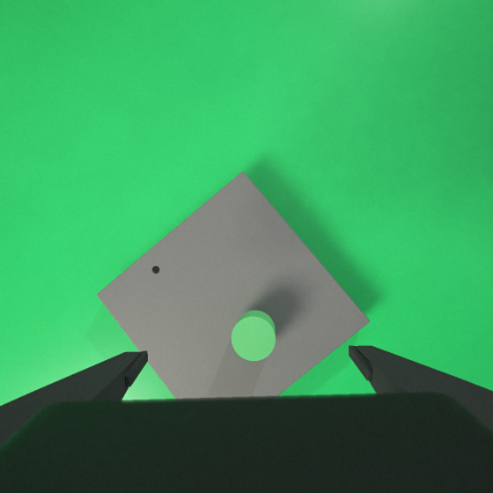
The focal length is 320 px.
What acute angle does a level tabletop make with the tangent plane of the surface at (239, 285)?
approximately 0°

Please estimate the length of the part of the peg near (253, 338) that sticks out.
approximately 2.0 centimetres

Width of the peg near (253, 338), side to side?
approximately 2.3 centimetres

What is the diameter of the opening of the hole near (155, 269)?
approximately 0.5 centimetres

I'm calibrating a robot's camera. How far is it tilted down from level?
approximately 85°

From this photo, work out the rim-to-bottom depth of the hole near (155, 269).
approximately 0.4 centimetres

